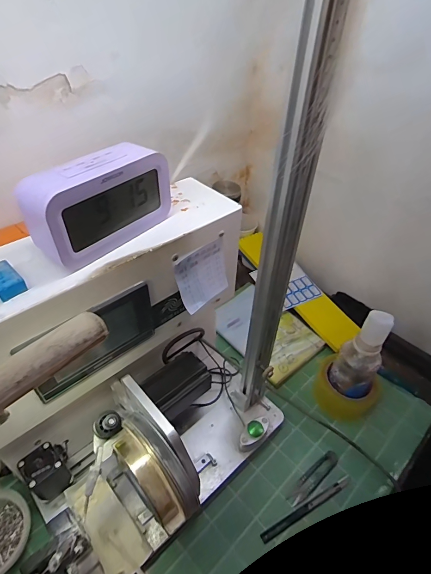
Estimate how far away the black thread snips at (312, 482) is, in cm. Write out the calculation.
Edges: (335, 453), (290, 503)
True span parallel to the image plane ~ 10.1 cm
Apparent span = sqrt((335 - 290)**2 + (503 - 453)**2) = 67 px
Focal length ~ 350 px
Depth = focal length * true span / apparent span = 350 * 10.1 / 67 = 52.8 cm
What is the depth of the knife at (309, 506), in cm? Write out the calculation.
Edges: (261, 539), (348, 479)
True span parallel to the image plane ~ 14.9 cm
Apparent span = sqrt((348 - 261)**2 + (539 - 479)**2) = 106 px
Depth = focal length * true span / apparent span = 350 * 14.9 / 106 = 49.2 cm
